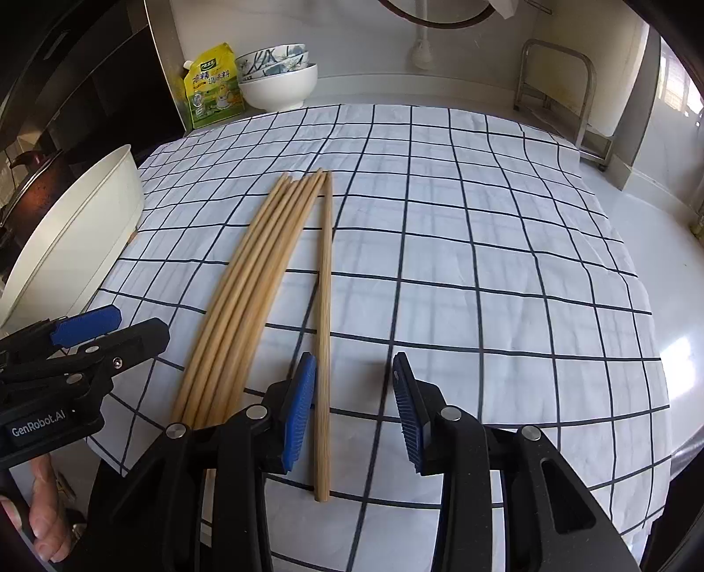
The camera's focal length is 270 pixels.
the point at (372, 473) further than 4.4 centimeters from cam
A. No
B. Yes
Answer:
B.
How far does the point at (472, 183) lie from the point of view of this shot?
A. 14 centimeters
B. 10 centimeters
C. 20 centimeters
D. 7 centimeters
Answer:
C.
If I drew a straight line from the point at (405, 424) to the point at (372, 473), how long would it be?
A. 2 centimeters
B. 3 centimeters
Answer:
B.
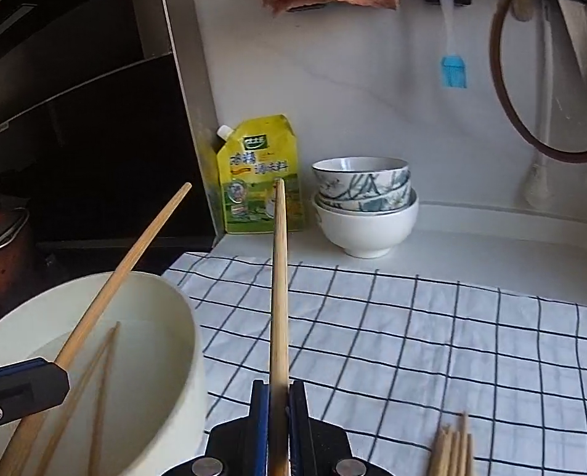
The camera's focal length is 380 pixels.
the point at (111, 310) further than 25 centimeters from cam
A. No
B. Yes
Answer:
B.
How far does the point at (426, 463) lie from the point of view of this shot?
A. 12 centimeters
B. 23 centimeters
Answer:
B.
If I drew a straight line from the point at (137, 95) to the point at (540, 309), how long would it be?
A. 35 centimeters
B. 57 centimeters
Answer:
B.
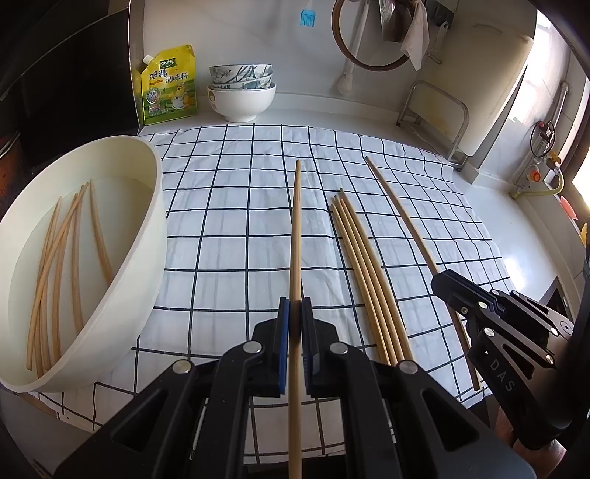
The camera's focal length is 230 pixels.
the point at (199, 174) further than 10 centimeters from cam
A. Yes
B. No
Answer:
A.
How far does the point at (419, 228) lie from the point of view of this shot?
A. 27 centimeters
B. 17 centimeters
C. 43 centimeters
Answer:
A.
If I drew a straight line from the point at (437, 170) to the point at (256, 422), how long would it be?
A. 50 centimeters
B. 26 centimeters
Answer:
A.
